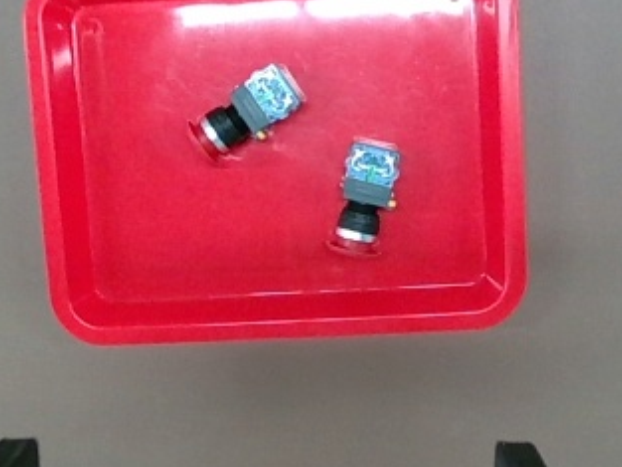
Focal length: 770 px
true distance the spot at column 16, row 36 to the spot at column 281, row 106 = 20.3cm
the spot at column 281, row 106 z-depth = 51.3cm
measured depth of the spot at column 92, row 269 = 56.9cm
sensor-to-spot at column 454, row 132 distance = 53.9cm
est. distance the spot at column 454, row 132 to the spot at column 122, row 406 = 32.1cm
the spot at column 307, row 303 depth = 55.9cm
spatial distance the spot at column 92, row 269 to the spot at column 307, row 303 = 15.9cm
the spot at column 16, row 36 camera depth = 54.5cm
